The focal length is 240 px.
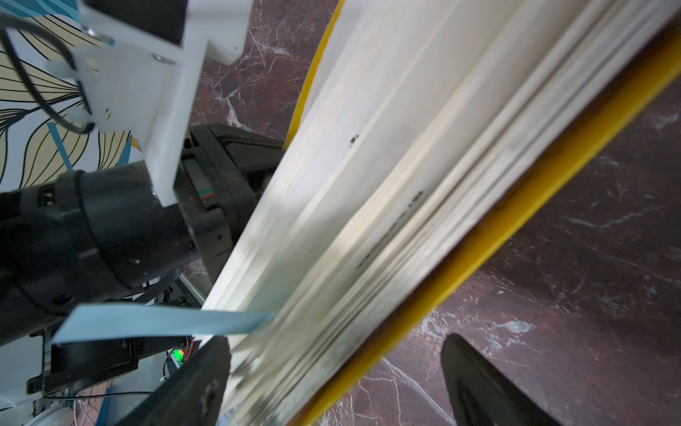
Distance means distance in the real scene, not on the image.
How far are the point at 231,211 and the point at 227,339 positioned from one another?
0.155 ft

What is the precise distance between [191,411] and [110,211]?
0.08m

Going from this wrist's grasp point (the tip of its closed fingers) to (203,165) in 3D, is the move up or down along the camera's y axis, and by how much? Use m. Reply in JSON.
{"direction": "up", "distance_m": 0.070}

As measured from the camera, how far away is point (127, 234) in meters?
0.10

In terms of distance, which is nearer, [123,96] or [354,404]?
[123,96]

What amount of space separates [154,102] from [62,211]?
0.06 m

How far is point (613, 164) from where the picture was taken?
0.14 metres

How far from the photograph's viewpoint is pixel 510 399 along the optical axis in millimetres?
63

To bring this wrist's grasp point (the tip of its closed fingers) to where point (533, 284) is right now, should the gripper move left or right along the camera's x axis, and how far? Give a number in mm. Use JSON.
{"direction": "right", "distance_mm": 129}

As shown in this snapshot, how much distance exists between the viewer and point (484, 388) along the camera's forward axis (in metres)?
0.07

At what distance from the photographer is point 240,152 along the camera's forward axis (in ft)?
0.42

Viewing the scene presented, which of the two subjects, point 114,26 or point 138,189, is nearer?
point 114,26

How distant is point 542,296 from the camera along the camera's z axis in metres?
0.15

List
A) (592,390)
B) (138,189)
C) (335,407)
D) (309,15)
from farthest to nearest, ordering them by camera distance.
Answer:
(309,15) → (335,407) → (592,390) → (138,189)

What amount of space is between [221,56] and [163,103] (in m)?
0.03

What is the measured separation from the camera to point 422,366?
0.19 metres

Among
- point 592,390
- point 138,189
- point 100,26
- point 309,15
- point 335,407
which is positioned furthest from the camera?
point 309,15

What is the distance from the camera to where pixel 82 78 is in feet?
0.27

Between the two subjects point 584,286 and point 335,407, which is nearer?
point 584,286

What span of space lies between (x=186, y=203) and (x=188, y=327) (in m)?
0.05

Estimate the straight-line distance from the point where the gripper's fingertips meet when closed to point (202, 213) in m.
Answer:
0.07

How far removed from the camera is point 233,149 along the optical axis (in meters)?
0.13

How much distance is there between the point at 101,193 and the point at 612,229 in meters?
0.27

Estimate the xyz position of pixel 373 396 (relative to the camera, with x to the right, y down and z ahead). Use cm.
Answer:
(3.4, 15.3, 20.9)

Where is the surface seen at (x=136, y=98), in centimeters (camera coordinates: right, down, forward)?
(-7.6, -4.0, 9.2)

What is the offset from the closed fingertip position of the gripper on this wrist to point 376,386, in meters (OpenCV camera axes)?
(0.036, 0.093, 0.113)

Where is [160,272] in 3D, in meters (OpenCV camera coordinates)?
(-0.087, 0.029, 0.119)
